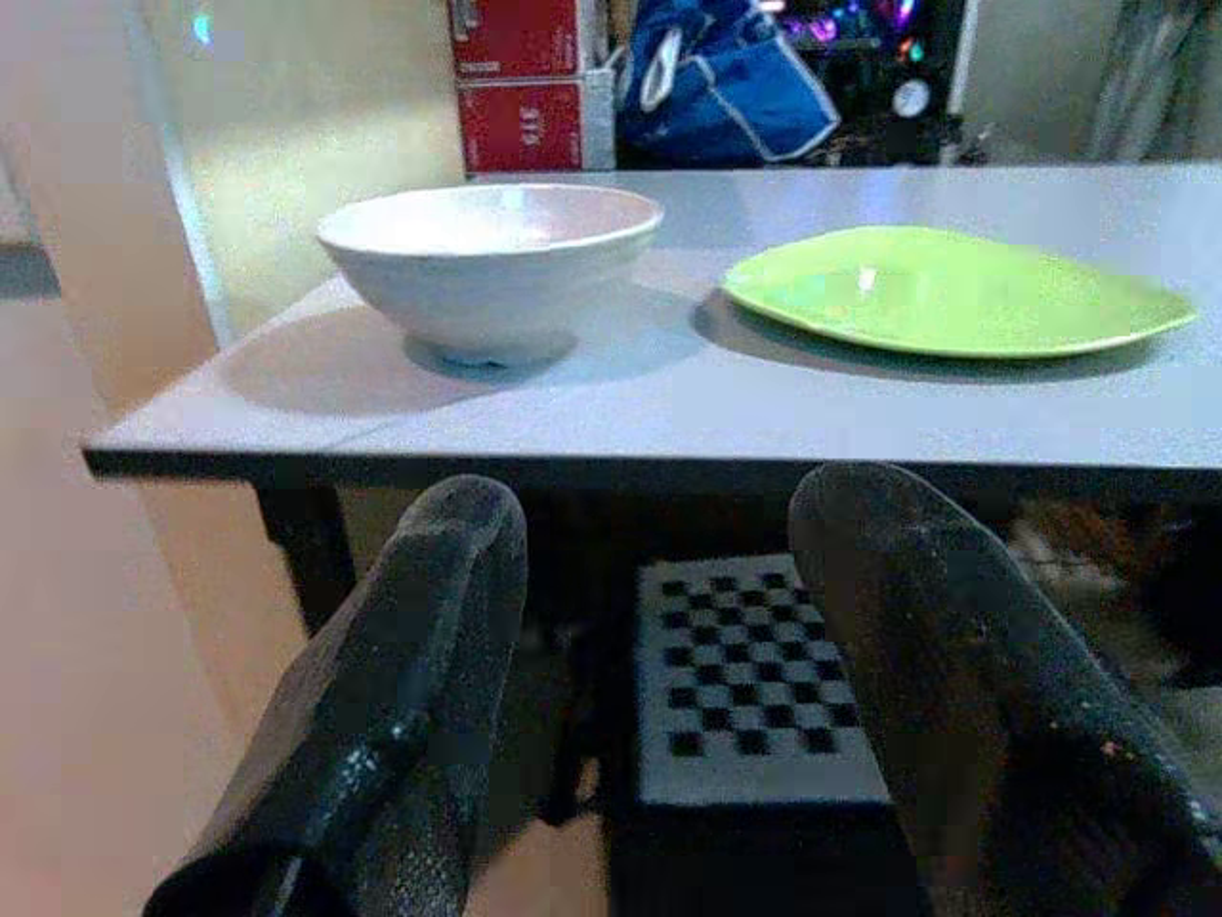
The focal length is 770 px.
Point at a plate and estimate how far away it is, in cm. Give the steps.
Position in the image: (850, 291)
Endpoints: (745, 261), (1163, 331)
Size in the image = √((1163 − 745)² + (331 − 261)²) = 424 px
Real size ≈ 21.6 cm
Depth = focal length × real size ÷ size in the image = 770 × 21.6 ÷ 424 = 39.2 cm
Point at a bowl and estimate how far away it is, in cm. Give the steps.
Position in the image: (489, 272)
Endpoints: (344, 275), (625, 275)
Size in the image = 625 − 344 = 281 px
Real size ≈ 12.0 cm
Depth = focal length × real size ÷ size in the image = 770 × 12.0 ÷ 281 = 32.9 cm
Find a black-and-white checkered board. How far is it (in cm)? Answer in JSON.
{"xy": [745, 698], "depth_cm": 76.5}
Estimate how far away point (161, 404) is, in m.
0.330
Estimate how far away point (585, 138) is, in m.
0.914
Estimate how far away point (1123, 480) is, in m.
0.263
